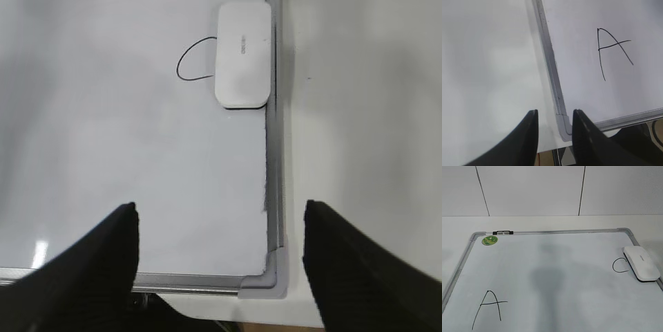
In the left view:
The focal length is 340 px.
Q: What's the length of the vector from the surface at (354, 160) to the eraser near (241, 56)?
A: 16.9 centimetres
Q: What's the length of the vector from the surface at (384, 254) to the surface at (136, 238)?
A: 7.7 centimetres
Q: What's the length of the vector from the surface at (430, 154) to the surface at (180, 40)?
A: 31.6 centimetres
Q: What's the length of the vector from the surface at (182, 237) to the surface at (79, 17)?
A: 31.7 centimetres
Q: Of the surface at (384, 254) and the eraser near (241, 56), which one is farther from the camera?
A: The eraser near (241, 56)
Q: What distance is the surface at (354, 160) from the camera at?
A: 37.3 centimetres
